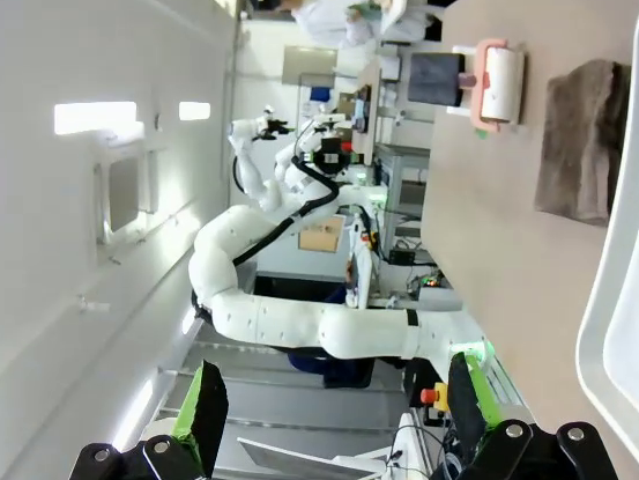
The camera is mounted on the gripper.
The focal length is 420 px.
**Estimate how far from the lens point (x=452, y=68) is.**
58 cm

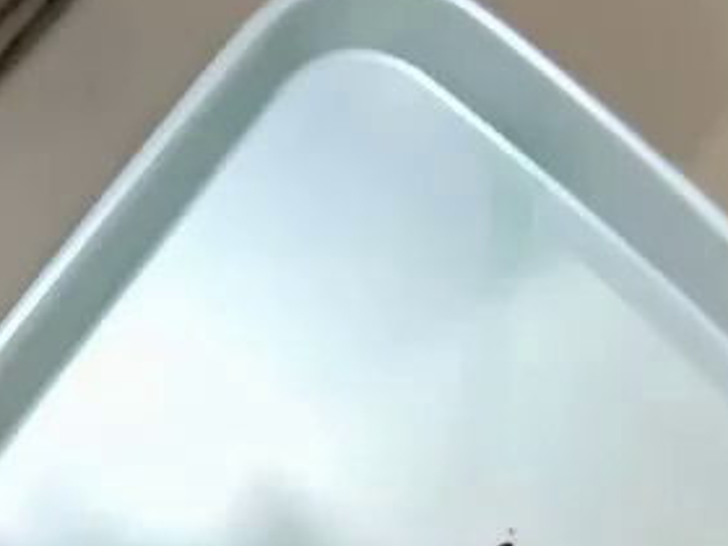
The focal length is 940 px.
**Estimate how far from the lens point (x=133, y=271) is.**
24 cm

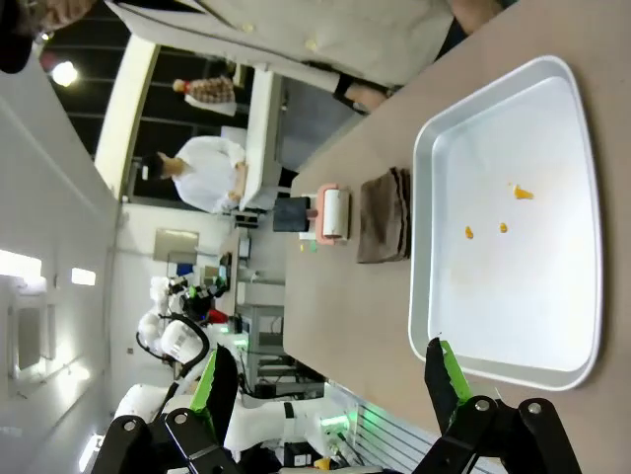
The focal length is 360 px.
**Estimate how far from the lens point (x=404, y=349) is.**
56 cm

